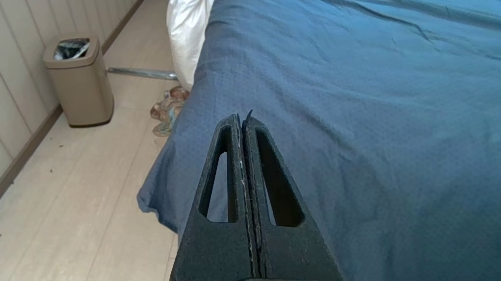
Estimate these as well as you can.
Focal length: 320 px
Holding the camera still, in which sideways direction must the bin at 75,65 be moved to be centred in the image? Return JSON.
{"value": "right"}
From this view, does the bin at 75,65 appear narrower than 8.7 centimetres? Return JSON.
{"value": false}
